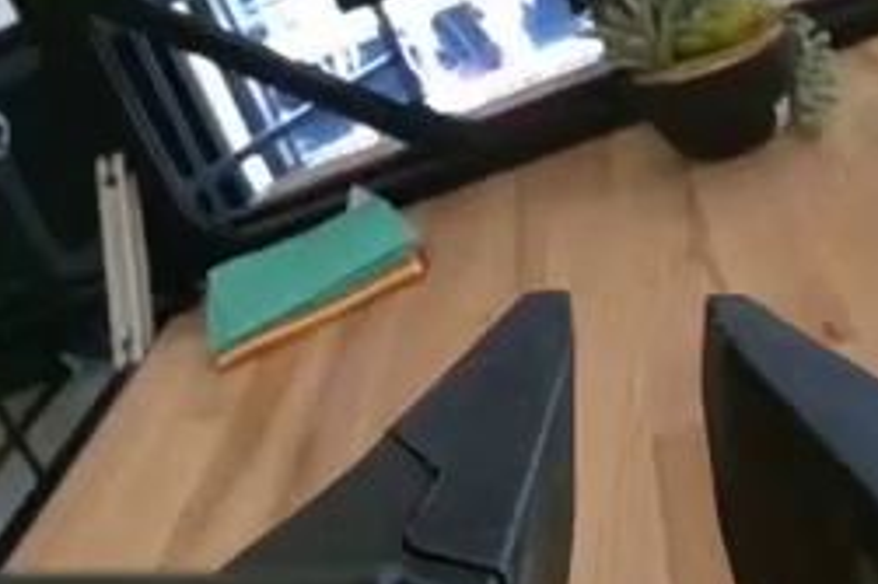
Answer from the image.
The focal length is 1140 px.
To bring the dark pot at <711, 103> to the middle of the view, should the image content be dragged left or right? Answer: Left
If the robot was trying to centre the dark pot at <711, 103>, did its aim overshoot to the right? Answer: No
